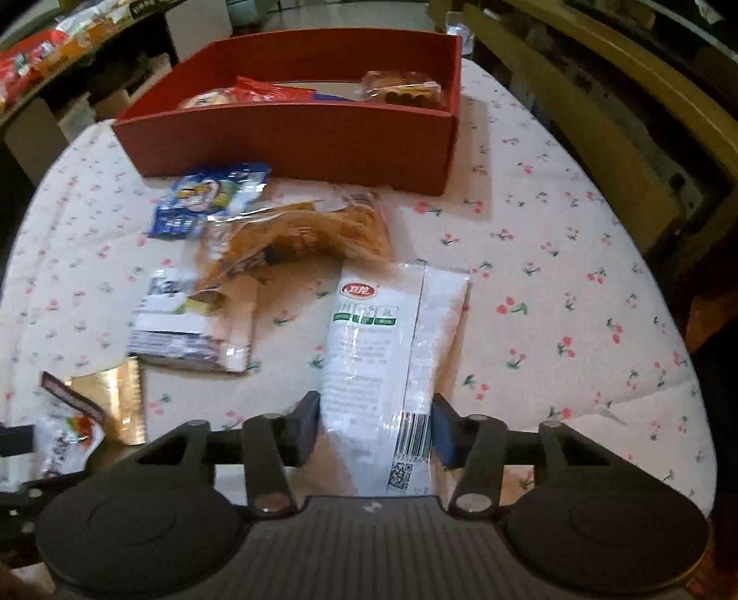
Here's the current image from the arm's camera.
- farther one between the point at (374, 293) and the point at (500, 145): the point at (500, 145)
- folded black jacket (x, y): no folded black jacket visible
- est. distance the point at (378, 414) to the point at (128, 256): 22 cm
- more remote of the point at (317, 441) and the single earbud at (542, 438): can't see any single earbud
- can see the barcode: yes
